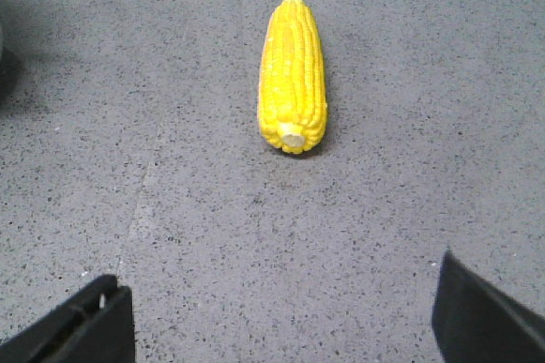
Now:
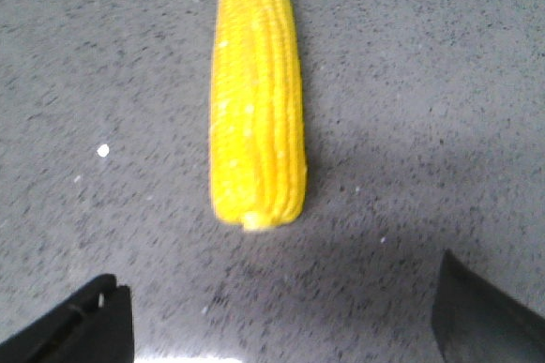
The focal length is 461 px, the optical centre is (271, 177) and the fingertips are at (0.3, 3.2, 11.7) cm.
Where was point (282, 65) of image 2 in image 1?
[311, 46]
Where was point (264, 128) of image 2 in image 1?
[298, 72]
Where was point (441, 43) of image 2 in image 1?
[424, 64]
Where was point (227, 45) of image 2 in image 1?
[273, 39]
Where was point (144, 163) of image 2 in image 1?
[208, 120]
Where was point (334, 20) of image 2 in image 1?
[346, 51]
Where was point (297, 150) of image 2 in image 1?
[320, 90]
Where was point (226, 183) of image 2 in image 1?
[269, 101]
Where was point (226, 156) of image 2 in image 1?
[271, 88]
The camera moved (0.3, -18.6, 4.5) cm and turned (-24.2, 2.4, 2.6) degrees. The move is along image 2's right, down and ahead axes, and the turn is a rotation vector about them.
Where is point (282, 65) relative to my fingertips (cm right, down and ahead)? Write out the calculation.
Same point in image 1: (311, 46)
Lens distortion: small
With the camera's turn undone = (311, 46) rotated by (24.2, -2.4, -2.6) degrees = (286, -212)
Shift in y = -212 - 65 = -277 px
Pixels from centre = -212 - 177 = -389 px
Depth = (focal length * move down - pixels from centre * move ahead) / shift = (461 * (-18.6) - (-389) * 4.5) / (-277) = (-8574.6 - (-1750.5)) / (-277) = -6824.1 / (-277) = 24.6 cm
Right of the camera = (x - centre x) * depth / focal length = (282 - 271) * 24.6 / 461 = 0.6 cm
Down from the camera = (y - centre y) * depth / focal length = (65 - 177) * 24.6 / 461 = -6.0 cm
Offset = (right, down, depth) - fingertips = (0.6, -6.0, 24.6) - (0.3, 3.2, 11.7) = (0.3, -9.2, 12.9) cm
Between the fingers? no
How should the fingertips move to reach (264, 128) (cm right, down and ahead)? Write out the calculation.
Same point in image 1: (298, 72)
Lens distortion: small
With the camera's turn undone = (298, 72) rotated by (24.2, -2.4, -2.6) degrees = (271, -171)
Shift in y = -171 - 128 = -299 px
Pixels from centre = -171 - 177 = -348 px
Depth = (focal length * move down - pixels from centre * move ahead) / shift = (461 * (-18.6) - (-348) * 4.5) / (-299) = (-8574.6 - (-1566)) / (-299) = -7008.6 / (-299) = 23.4 cm
Right of the camera = (x - centre x) * depth / focal length = (264 - 271) * 23.4 / 461 = -0.4 cm
Down from the camera = (y - centre y) * depth / focal length = (128 - 177) * 23.4 / 461 = -2.5 cm
Offset = (right, down, depth) - fingertips = (-0.4, -2.5, 23.4) - (0.3, 3.2, 11.7) = (-0.7, -5.7, 11.7) cm
Between the fingers? no
